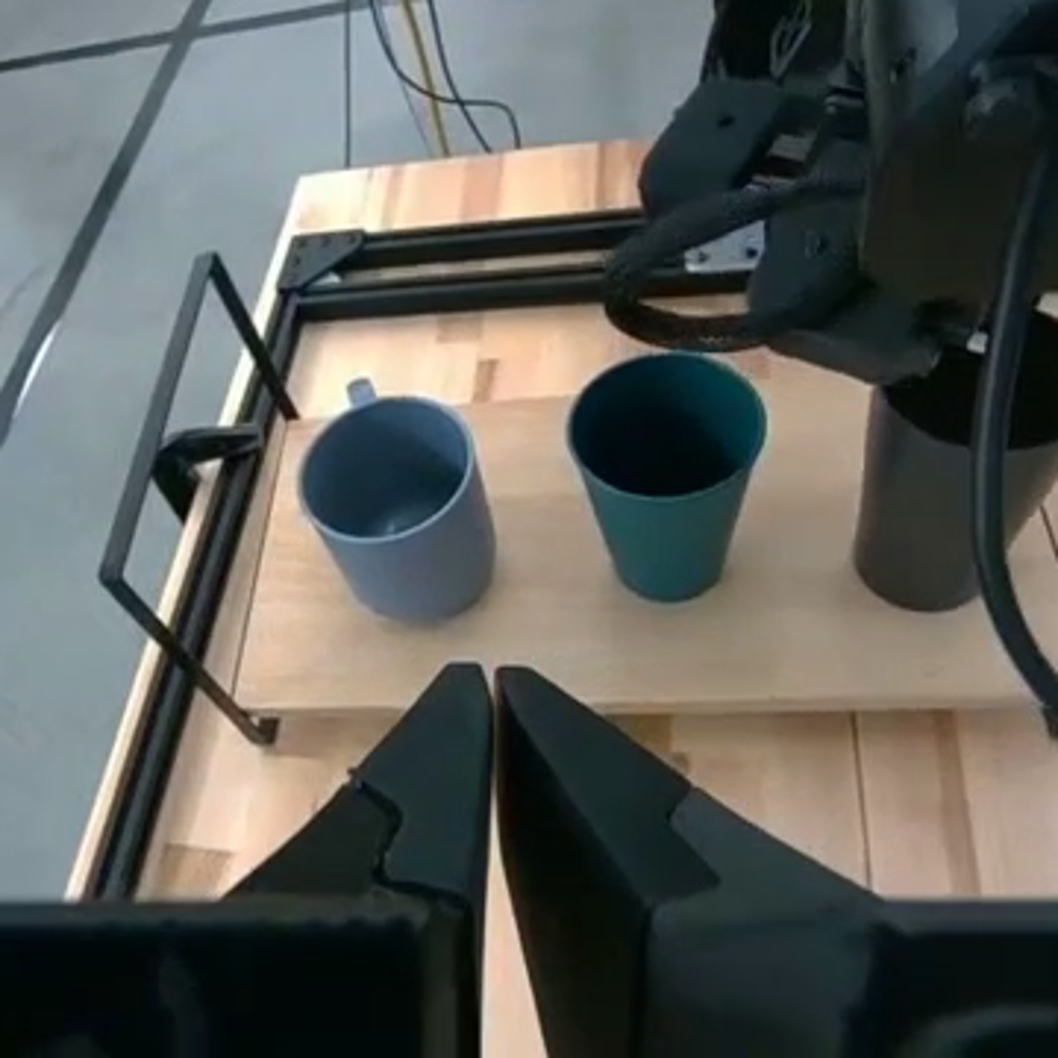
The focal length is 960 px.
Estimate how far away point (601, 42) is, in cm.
246.4
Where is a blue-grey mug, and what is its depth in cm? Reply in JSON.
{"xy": [389, 486], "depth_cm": 50.9}
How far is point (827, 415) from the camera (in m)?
0.516
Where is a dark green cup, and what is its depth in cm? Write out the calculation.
Pixel: (665, 412)
Endpoints: (567, 443), (741, 498)
Apparent span = √((741 - 567)² + (498 - 443)²) = 182 px
True span ≈ 7.8 cm
Distance = focal length · true span / apparent span = 960 · 7.8 / 182 = 41.1 cm
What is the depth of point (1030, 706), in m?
0.446
